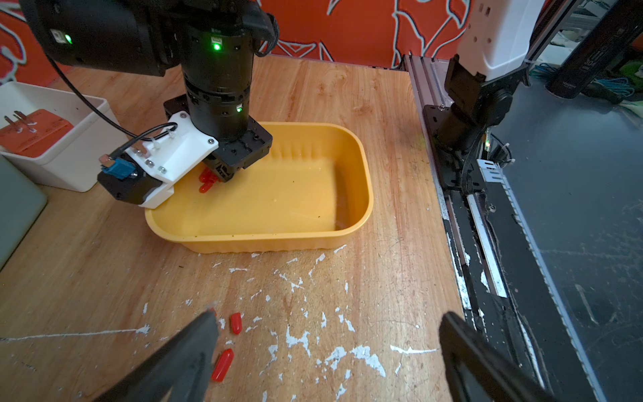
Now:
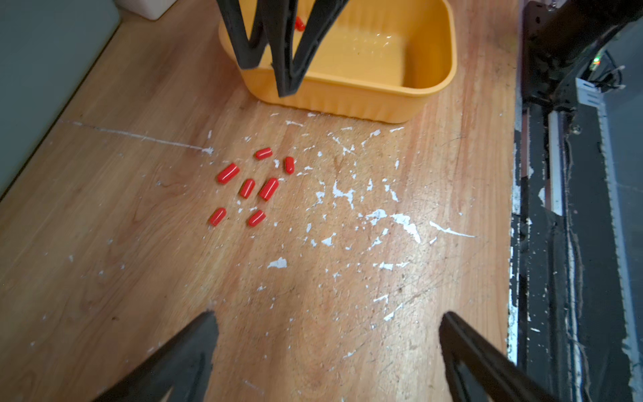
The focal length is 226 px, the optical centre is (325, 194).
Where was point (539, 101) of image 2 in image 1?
[455, 188]
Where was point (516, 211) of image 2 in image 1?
[467, 305]
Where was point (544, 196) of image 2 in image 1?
[486, 280]
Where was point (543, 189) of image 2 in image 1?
[483, 273]
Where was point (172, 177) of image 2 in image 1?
[97, 380]
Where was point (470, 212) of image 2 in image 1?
[425, 321]
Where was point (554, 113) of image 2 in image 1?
[470, 195]
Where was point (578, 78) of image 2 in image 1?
[479, 160]
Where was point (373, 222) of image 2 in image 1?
[333, 366]
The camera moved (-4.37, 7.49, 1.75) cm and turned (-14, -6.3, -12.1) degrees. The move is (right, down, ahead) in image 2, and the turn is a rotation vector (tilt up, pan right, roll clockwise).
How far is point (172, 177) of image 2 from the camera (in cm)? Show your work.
Match in image 1: (97, 380)
Lens distortion: small, but non-square pixels can throw off triangulation
Estimated depth: about 23.9 cm
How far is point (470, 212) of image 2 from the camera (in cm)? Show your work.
Match in image 1: (425, 321)
Lens distortion: small, but non-square pixels can throw off triangulation
Estimated depth: about 25.1 cm
